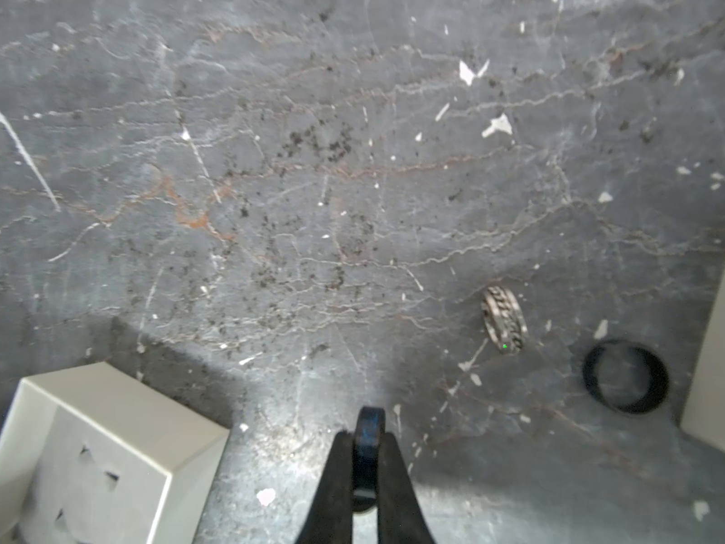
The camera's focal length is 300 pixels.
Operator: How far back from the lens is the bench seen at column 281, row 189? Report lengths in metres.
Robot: It's roughly 0.134 m from the lens.
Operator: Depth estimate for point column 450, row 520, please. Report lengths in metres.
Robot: Roughly 0.113 m.
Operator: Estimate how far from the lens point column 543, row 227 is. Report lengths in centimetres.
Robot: 11.3 cm or so.
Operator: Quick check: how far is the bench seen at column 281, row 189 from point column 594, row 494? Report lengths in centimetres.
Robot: They're about 16.1 cm apart.
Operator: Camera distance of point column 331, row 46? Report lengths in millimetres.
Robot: It's 134 mm away.
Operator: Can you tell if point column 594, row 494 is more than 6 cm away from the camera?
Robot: yes
